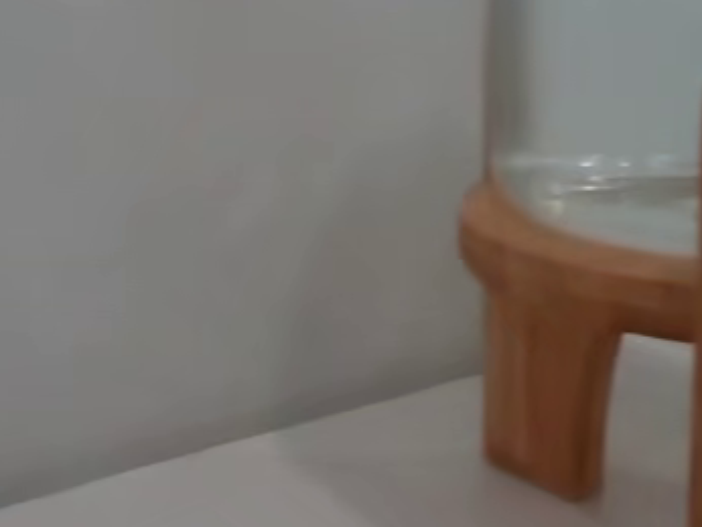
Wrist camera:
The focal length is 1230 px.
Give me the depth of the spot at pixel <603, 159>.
About 27.1cm from the camera.
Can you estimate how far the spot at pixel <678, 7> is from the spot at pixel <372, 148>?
Just about 19.6cm.
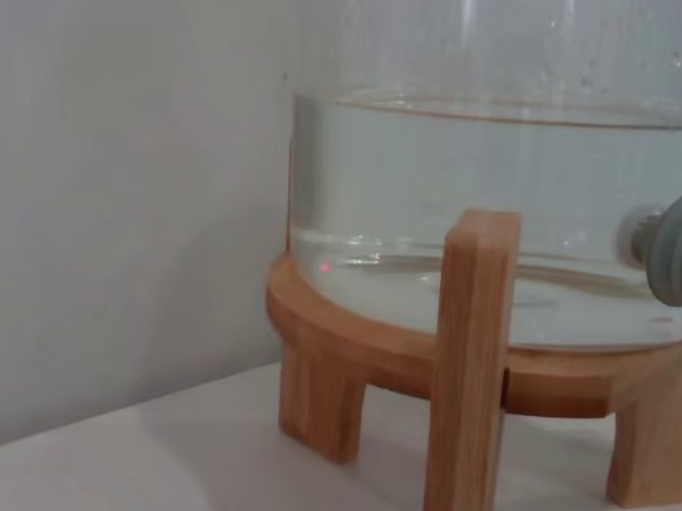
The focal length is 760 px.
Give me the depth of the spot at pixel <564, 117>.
About 20.8cm from the camera.
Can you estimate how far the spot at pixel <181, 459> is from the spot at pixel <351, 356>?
Just about 15.8cm.
